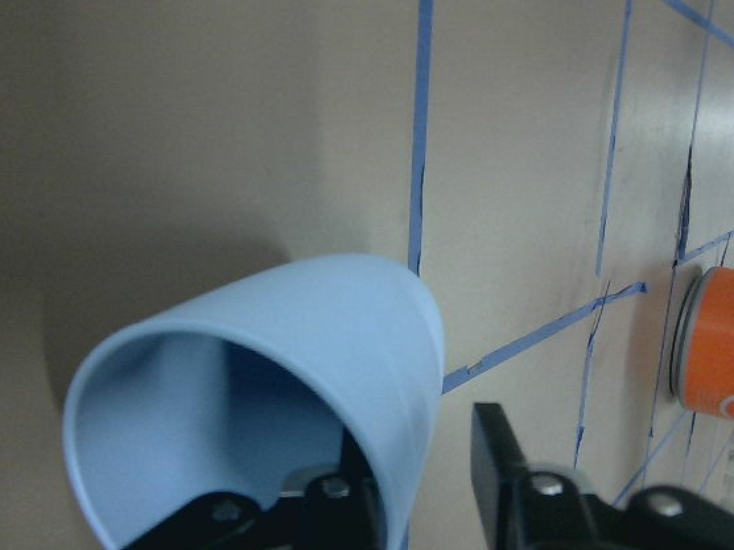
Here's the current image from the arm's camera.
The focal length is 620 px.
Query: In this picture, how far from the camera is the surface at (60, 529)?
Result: 175 mm
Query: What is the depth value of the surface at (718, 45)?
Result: 638 mm
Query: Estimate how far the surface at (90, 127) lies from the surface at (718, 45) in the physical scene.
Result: 678 mm
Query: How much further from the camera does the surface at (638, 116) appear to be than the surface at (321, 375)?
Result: 343 mm
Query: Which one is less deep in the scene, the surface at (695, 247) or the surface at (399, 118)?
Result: The surface at (399, 118)
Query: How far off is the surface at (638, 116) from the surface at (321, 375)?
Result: 436 mm
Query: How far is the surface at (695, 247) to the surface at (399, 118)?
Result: 588 mm
